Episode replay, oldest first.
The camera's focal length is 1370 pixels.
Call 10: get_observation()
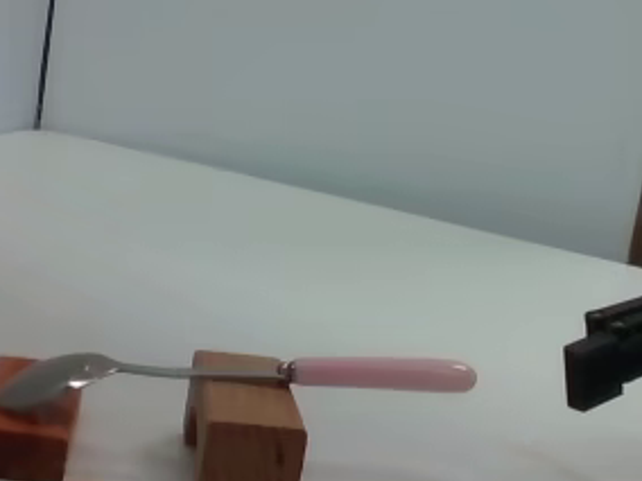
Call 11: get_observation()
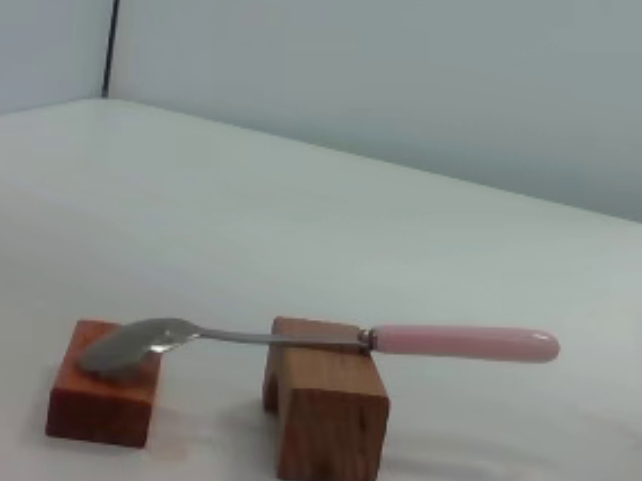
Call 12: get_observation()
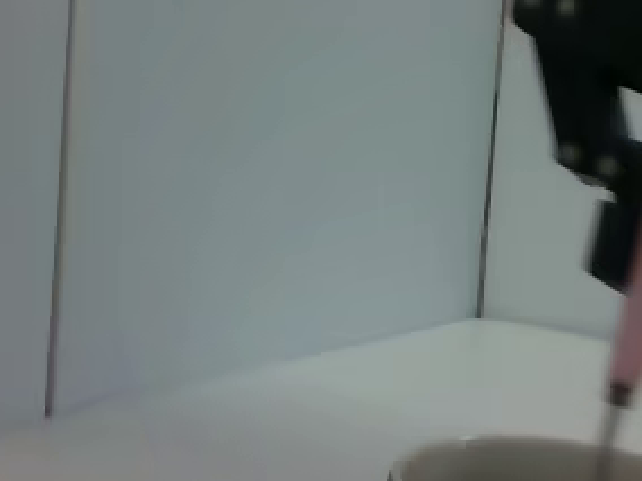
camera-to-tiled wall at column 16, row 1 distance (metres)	0.595
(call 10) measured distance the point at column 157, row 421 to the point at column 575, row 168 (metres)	0.458
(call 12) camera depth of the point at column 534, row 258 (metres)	0.978
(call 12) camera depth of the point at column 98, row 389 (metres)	0.684
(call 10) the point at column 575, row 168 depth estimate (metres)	0.868
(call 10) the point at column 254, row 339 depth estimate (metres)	0.582
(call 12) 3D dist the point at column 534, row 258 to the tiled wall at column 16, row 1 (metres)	0.490
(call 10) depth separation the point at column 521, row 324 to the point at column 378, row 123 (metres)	0.228
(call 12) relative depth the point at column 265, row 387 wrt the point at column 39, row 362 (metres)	0.114
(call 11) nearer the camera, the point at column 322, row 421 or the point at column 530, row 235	point at column 322, row 421
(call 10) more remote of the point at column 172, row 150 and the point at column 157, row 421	point at column 172, row 150
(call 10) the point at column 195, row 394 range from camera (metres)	0.450
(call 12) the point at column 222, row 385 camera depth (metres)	0.757
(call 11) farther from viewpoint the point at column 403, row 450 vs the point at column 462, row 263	point at column 462, row 263
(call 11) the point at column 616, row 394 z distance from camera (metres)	0.537
